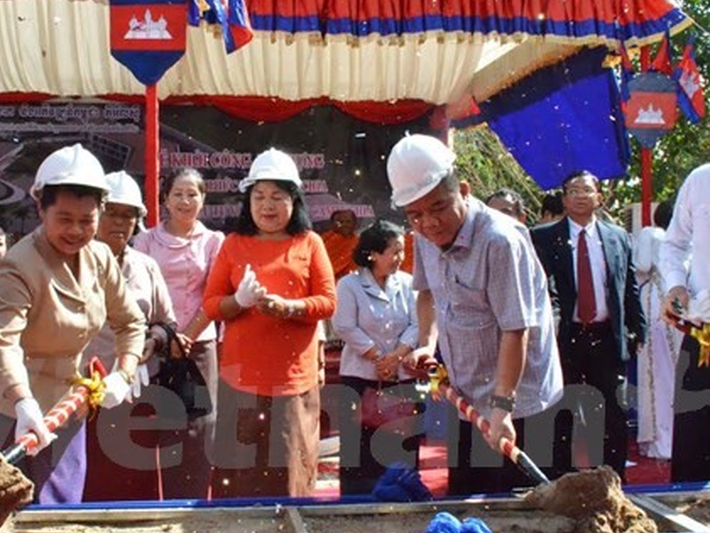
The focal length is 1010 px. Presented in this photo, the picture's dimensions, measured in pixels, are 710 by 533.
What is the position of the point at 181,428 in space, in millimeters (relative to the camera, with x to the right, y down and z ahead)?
(-691, 647, 4016)

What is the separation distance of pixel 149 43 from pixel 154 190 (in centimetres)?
76

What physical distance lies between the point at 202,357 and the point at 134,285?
552 millimetres

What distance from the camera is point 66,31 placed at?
27.0 ft

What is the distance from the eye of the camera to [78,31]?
324 inches

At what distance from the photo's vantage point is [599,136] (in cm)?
765

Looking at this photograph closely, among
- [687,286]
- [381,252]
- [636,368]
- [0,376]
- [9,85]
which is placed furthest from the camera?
[9,85]

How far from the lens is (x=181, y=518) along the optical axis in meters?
2.87

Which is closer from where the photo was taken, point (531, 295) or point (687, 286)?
point (531, 295)

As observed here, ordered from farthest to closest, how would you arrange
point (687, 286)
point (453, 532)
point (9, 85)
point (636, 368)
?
point (9, 85) → point (636, 368) → point (687, 286) → point (453, 532)

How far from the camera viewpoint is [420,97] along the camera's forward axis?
30.6 ft

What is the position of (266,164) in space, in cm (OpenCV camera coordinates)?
(-35, -39, 394)

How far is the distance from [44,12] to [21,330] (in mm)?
5871

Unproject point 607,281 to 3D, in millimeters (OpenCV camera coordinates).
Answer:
(1178, 71, 4747)

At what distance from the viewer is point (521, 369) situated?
2977 mm

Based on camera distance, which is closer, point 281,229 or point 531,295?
point 531,295

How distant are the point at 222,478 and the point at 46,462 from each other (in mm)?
1033

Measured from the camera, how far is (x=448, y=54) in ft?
29.4

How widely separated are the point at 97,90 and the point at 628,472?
5.40 metres

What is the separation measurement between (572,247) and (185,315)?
5.98 ft

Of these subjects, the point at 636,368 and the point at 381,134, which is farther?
the point at 381,134

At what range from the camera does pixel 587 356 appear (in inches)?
186

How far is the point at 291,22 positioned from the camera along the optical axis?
5.77 meters
